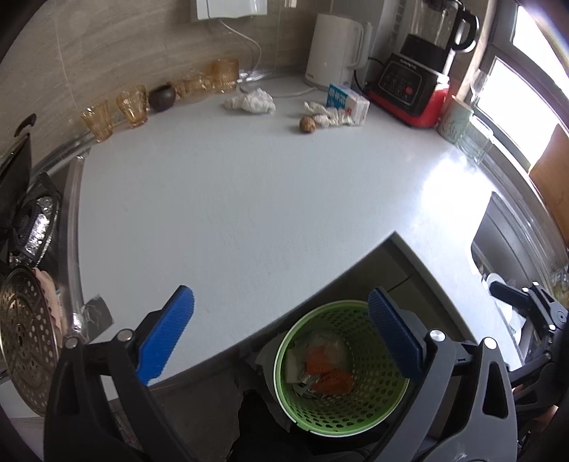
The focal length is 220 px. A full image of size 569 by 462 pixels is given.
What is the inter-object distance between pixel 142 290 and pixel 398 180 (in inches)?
16.82

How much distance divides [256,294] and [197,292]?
0.07 metres

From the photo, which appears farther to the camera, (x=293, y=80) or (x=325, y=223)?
(x=293, y=80)

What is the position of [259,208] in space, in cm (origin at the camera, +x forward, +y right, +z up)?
(28.6, -2.8, 3.1)

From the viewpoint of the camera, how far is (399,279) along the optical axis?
32.7cm

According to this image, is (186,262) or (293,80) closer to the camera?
(186,262)

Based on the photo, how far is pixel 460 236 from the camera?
0.965 ft

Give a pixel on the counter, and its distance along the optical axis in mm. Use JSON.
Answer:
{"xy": [248, 199], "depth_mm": 293}

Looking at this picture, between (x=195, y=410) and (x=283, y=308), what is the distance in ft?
3.08

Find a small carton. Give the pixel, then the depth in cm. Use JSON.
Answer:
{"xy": [346, 103], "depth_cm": 40.4}

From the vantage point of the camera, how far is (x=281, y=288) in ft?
0.76

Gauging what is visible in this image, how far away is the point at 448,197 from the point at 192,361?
1.634ft

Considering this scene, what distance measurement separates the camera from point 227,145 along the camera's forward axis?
1.170 ft

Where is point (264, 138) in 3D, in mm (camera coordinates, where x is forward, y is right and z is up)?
(373, -30, 169)

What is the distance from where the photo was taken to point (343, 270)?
247 millimetres

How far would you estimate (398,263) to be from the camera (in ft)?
1.03

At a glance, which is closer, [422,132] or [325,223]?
[325,223]

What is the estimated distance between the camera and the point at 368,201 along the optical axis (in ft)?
1.02

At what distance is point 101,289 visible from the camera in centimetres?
20.2

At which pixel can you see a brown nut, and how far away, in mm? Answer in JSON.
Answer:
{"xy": [307, 124], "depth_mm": 378}
